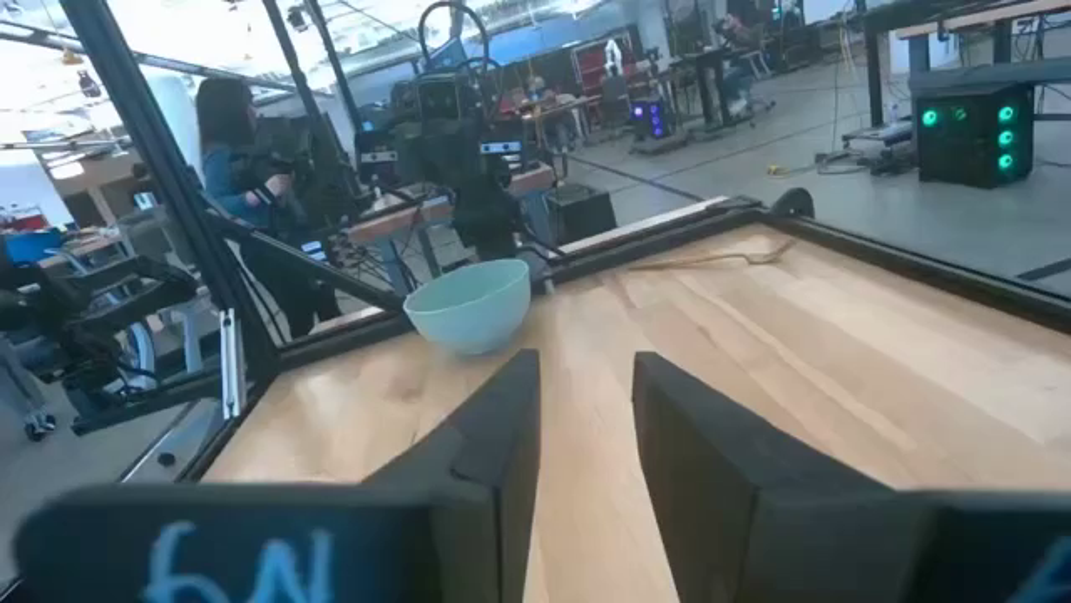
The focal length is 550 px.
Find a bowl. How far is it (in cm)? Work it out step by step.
Pixel: (466, 310)
Edges: (416, 324), (530, 296)
Size in pixels = √((530 - 416)² + (324 - 296)²) = 117 px
True size ≈ 12.9 cm
Distance = focal length × true size / size in pixels = 550 × 12.9 / 117 = 60.6 cm
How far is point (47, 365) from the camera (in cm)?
74.4
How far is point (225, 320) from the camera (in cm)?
74.1
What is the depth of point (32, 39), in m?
3.611
